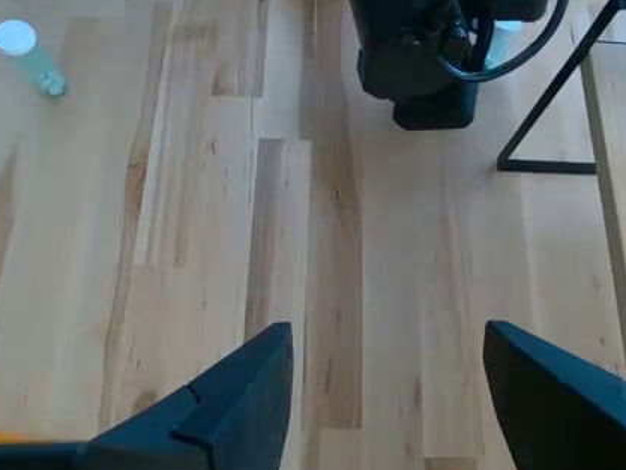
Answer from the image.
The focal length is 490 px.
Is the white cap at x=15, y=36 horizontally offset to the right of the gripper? no
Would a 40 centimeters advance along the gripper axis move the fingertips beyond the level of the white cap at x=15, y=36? yes
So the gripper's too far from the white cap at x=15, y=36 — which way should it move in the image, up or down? up
